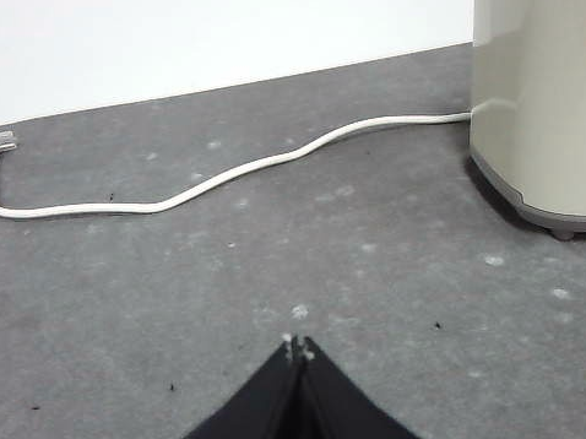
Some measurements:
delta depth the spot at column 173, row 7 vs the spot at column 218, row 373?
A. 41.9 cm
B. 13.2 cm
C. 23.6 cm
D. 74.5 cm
A

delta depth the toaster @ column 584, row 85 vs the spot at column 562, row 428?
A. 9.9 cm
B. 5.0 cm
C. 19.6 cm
B

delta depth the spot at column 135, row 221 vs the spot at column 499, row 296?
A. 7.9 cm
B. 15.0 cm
B

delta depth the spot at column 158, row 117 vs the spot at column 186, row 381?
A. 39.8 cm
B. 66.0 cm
A

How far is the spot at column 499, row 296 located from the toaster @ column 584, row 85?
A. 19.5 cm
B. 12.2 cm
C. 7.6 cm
B

